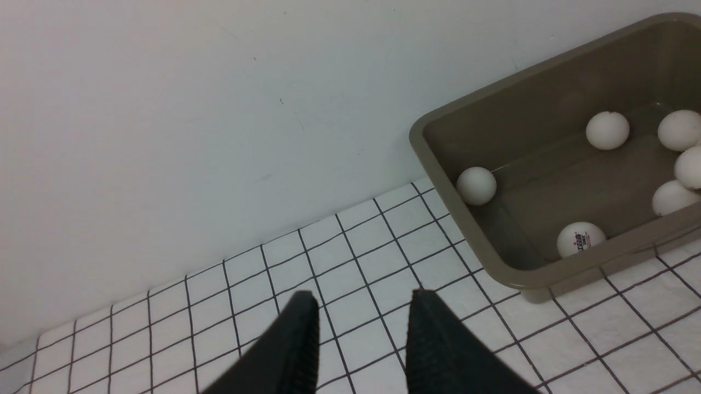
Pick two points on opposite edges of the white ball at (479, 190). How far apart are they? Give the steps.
Physical span ≈ 3.9 cm
Edges: (467, 169), (486, 202)
Apparent span = √((486 - 467)² + (202 - 169)²) = 38 px
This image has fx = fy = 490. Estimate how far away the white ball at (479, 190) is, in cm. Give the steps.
Depth = focal length × physical span / apparent span = 490 × 3.9 / 38 = 50.3 cm
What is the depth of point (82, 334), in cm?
57.2
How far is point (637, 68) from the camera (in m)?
0.515
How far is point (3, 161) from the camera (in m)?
0.441
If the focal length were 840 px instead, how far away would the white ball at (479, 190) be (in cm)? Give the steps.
Depth = focal length × physical span / apparent span = 840 × 3.9 / 38 = 86.2 cm
